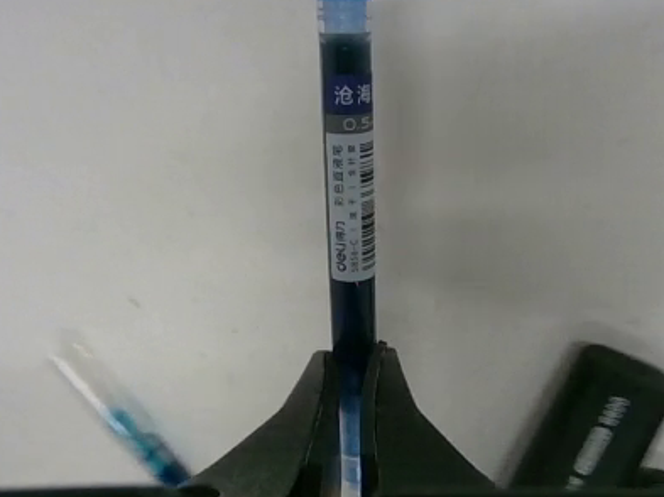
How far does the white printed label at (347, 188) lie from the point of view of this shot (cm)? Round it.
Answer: 12 centimetres
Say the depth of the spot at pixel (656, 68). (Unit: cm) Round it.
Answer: 13 centimetres
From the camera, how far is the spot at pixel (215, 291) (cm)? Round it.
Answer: 21 centimetres
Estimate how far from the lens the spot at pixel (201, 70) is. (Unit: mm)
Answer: 184 millimetres
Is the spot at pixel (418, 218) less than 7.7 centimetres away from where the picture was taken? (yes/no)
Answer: No
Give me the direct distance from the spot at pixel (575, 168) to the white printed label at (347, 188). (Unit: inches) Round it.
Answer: 2 inches
